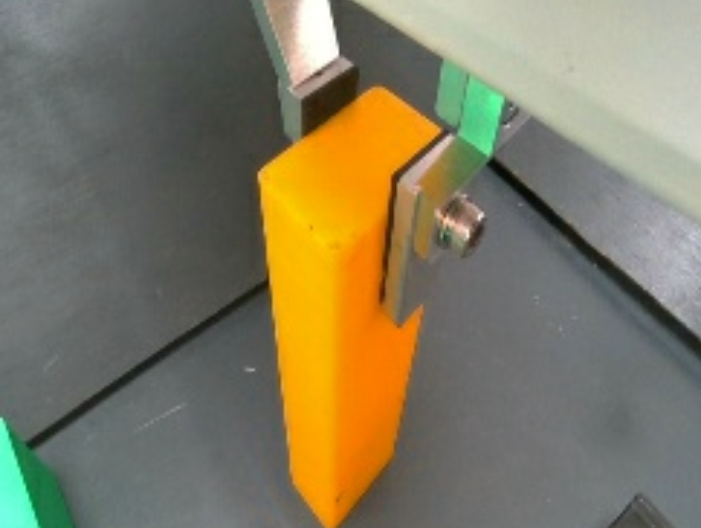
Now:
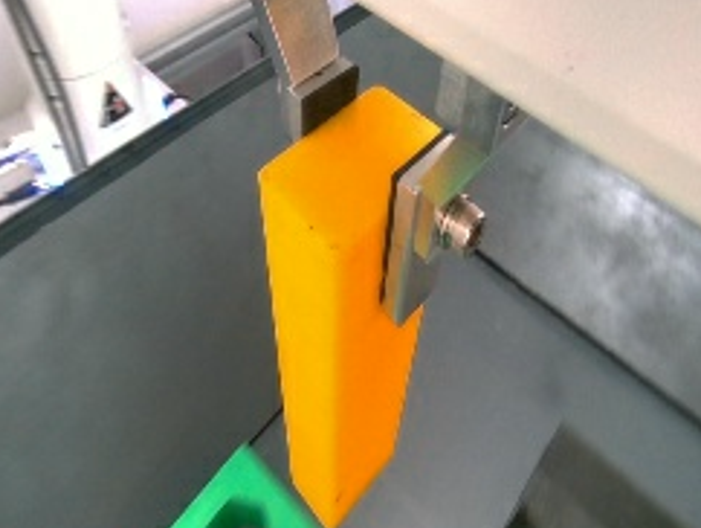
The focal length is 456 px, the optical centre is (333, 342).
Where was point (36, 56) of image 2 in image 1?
out of view
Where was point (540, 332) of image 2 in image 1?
[607, 322]
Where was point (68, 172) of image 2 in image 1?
out of view
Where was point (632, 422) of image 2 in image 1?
out of view
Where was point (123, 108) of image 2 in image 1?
out of view
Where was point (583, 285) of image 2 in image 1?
[698, 252]
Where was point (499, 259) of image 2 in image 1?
[549, 196]
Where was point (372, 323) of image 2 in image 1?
moved
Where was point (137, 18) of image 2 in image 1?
out of view
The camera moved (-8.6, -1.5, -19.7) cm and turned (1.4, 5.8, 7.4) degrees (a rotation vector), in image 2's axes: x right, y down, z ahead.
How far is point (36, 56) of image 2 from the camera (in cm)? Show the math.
Same point in image 1: out of view, so can't triangulate
Depth ≈ 42.5 cm
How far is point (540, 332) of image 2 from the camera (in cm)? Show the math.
Same point in image 1: (607, 322)
Lens distortion: small
Without the rotation = (607, 322) rotated by (-1.4, -5.8, -7.4) degrees = (544, 304)
Parallax in y = 304 - 332 = -28 px
Pixels from centre = 304 - 342 = -38 px
Depth = (focal length · move down - pixels from centre · move ahead) / parallax = (456 · (-1.5) - (-38) · (-19.7)) / (-28) = (-684 - 748.6) / (-28) = -1432.6 / (-28) = 51.2 cm
